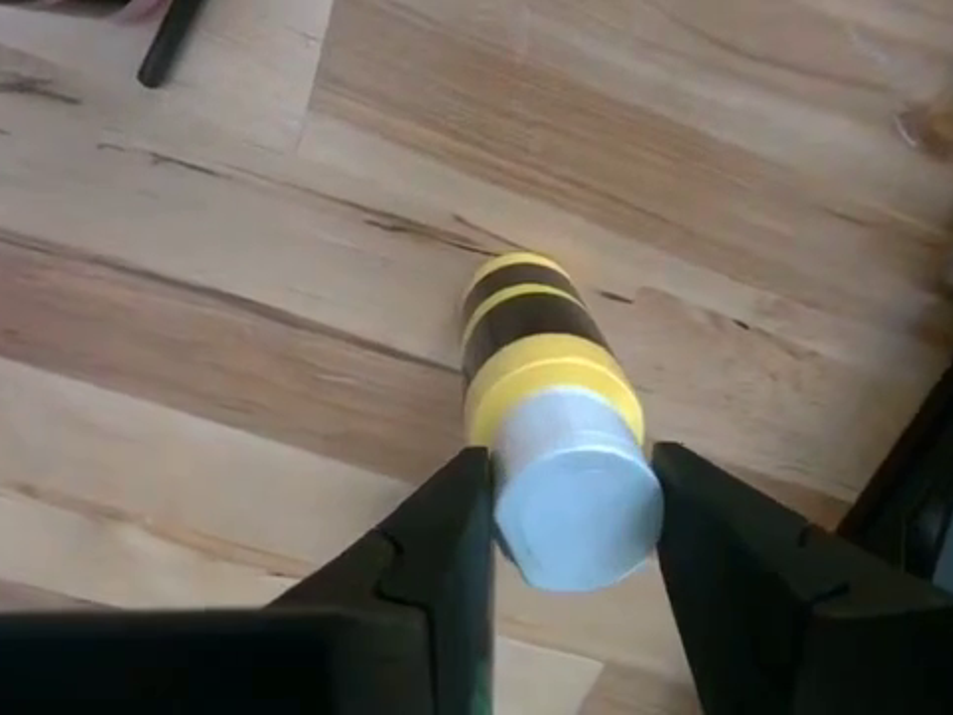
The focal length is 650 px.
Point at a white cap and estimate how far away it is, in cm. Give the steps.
Location: (578, 507)
Edges: (575, 387), (581, 590)
Span in the image = sqrt((581 - 575)**2 + (590 - 387)**2) = 203 px
Real span ~ 3.3 cm
Distance = focal length * real span / span in the image = 650 * 3.3 / 203 = 10.6 cm
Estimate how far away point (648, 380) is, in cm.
20.8
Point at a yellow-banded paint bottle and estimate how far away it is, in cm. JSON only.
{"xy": [552, 408], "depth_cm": 10.8}
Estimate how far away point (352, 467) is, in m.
0.216
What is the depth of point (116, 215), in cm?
18.0
